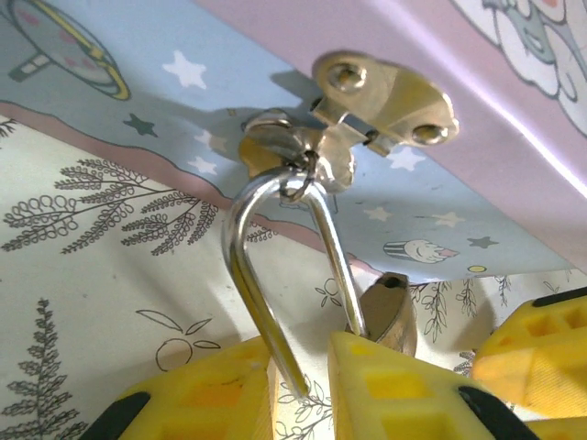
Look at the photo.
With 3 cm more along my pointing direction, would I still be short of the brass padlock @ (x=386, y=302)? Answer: no
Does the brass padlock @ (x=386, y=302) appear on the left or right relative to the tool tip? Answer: right
